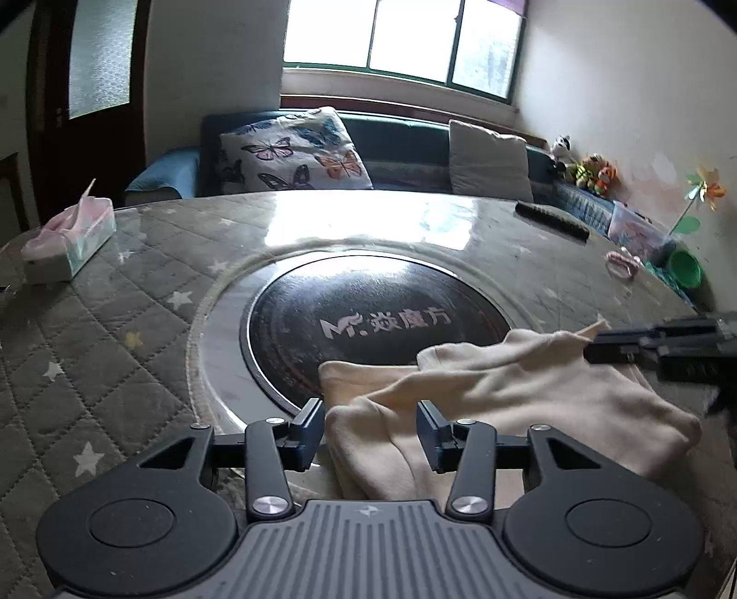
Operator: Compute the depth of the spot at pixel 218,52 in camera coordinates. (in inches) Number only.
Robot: 47.9
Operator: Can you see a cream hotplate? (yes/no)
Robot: No.
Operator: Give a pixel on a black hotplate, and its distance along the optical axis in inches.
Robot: 369,323, 11.0 inches
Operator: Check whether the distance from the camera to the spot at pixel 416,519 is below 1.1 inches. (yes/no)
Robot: No.
